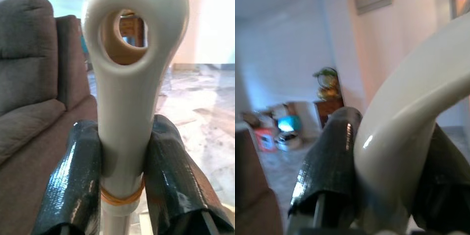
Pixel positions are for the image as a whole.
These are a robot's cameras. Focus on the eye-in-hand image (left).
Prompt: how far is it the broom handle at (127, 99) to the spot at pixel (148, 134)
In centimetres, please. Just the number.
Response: 1.7

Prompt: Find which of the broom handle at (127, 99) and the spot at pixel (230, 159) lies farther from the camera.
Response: spot at pixel (230, 159)

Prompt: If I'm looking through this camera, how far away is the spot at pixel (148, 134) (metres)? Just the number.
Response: 0.073

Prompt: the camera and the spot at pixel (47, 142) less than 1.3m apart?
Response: yes

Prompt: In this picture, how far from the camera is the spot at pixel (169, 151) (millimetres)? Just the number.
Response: 67

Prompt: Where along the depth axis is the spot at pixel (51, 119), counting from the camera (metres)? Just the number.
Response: 0.802

